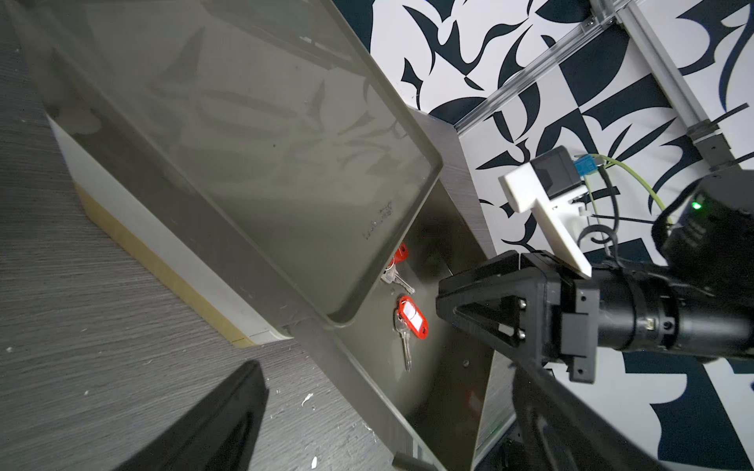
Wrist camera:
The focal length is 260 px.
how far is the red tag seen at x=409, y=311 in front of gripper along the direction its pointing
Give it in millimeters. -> 134 millimeters
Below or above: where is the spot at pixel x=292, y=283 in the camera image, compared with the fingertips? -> above
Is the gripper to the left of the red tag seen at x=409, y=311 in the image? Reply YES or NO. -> YES
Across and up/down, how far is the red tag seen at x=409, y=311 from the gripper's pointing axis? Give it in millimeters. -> right: 25 millimeters / down: 99 millimeters
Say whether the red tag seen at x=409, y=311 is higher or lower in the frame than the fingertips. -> higher
